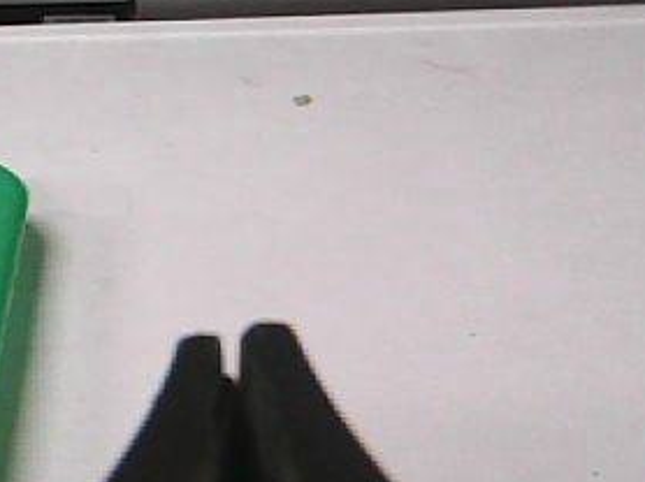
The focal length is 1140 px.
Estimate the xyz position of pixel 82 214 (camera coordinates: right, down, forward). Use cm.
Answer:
(-9.4, -1.0, 44.5)

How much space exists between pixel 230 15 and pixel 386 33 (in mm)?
86

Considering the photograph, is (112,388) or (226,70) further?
(226,70)

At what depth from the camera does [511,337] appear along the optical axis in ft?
1.299

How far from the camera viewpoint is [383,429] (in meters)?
0.359

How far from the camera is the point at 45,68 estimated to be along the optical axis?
542 millimetres

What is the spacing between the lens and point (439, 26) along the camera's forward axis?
0.587 metres

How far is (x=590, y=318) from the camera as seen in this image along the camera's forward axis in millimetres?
405

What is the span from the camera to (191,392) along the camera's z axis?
0.100 m

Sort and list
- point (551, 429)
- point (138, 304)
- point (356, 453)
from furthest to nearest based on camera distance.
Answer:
point (138, 304), point (551, 429), point (356, 453)

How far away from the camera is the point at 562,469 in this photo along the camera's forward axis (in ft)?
1.149

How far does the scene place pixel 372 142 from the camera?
0.494 m

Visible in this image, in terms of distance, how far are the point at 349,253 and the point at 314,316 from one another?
38 mm

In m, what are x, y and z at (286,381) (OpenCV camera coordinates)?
(-0.003, 0.012, 0.102)

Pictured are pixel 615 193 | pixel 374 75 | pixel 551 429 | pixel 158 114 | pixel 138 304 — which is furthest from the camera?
pixel 374 75

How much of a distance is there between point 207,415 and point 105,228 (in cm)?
35.1

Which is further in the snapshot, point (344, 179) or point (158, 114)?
point (158, 114)

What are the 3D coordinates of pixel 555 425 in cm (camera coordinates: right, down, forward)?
(7.0, 5.5, 36.4)

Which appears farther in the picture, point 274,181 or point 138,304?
point 274,181

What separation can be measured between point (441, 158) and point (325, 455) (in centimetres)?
40.2

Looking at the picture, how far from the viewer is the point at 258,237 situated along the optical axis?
43.7cm

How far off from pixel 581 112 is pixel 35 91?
250 mm
